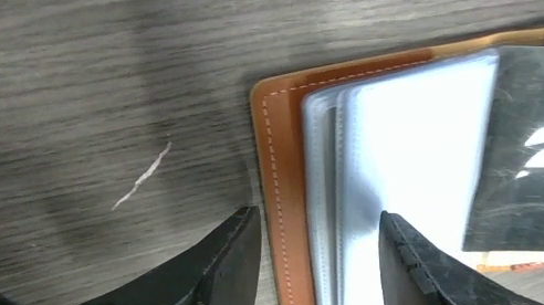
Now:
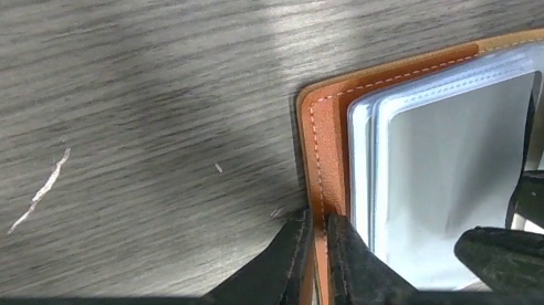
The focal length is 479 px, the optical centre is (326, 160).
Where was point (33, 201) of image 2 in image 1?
[136, 184]
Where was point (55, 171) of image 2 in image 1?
[157, 160]
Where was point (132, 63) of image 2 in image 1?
[230, 76]
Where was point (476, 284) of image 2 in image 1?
out of view
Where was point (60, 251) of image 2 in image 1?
[148, 230]
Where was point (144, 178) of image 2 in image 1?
[224, 173]
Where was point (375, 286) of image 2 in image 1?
on the gripper
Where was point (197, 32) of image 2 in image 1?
[282, 56]
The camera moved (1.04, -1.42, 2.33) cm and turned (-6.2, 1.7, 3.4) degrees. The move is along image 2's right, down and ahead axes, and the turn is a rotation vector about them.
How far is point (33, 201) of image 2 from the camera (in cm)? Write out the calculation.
Match in image 1: (136, 184)
Lens distortion: small
Without the rotation = (136, 184) rotated by (6.2, -1.7, -3.4) degrees = (120, 144)
Parallax in x = 120 − 33 = 87 px
Pixels from centre = 120 − 326 = -206 px
Depth = (focal length × move right − pixels from centre × move ahead) / parallax = (479 × 1.04 − (-206) × 2.33) / 87 = (498.16 − (-479.98)) / 87 = 978.14 / 87 = 11.2 cm
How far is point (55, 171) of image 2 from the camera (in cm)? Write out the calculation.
Match in image 1: (157, 160)
Lens distortion: small
Without the rotation = (157, 160) rotated by (6.2, -1.7, -3.4) degrees = (139, 118)
Parallax in x = 139 − 55 = 84 px
Pixels from centre = 139 − 326 = -187 px
Depth = (focal length × move right − pixels from centre × move ahead) / parallax = (479 × 1.04 − (-187) × 2.33) / 84 = (498.16 − (-435.71)) / 84 = 933.87 / 84 = 11.1 cm
